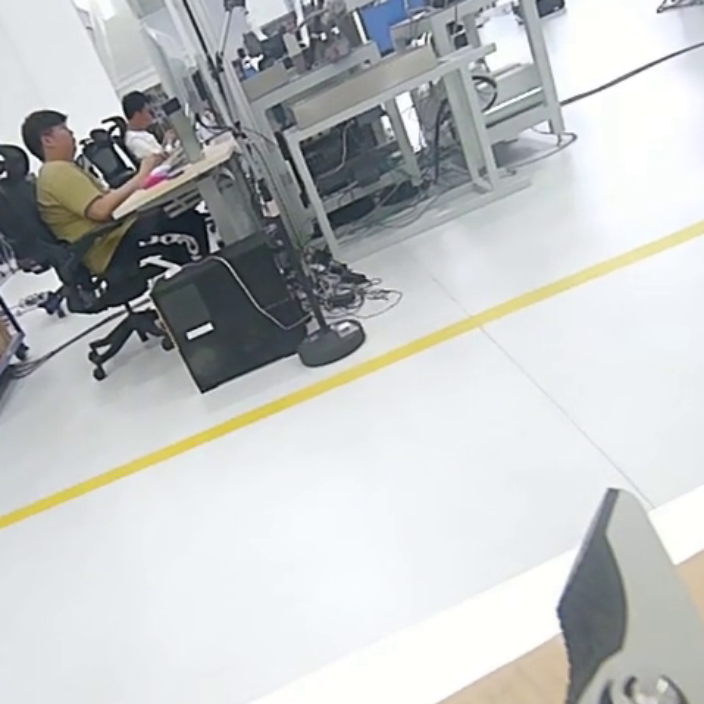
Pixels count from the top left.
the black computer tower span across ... 0.49 m
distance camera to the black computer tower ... 2.66 m
